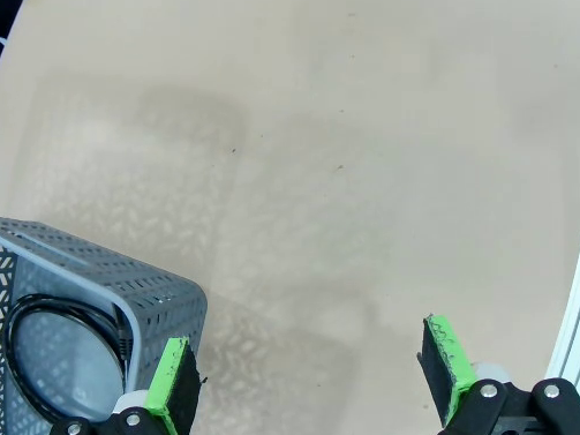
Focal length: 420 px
In this picture, how far from the camera is pixel (409, 397)? No need to be exact. Answer in a sentence.
The camera is 30 cm from pixel (409, 397).
What's the camera's distance to pixel (218, 335)? No need to be exact. Tell me briefly.
Approximately 32 cm.
Looking at this photo, what's the depth of pixel (352, 351)? No need to be exact. Answer in a sentence.
The depth is 30 cm.
Roughly how far is pixel (352, 351) from pixel (408, 90) in the actual scene? No need to be exact. Tell me briefly.
About 20 cm apart.
Estimate the true distance between pixel (218, 335) and pixel (213, 68). No need to be exact. Answer in a sentence.
That's roughly 21 cm.
Quick sanity check: pixel (54, 136) more than 20 cm out from the camera? (Y/N)
Y.
I want to know how far pixel (213, 68) is from the camera. No need to be exact. Tell me briefly.
32 cm, roughly.
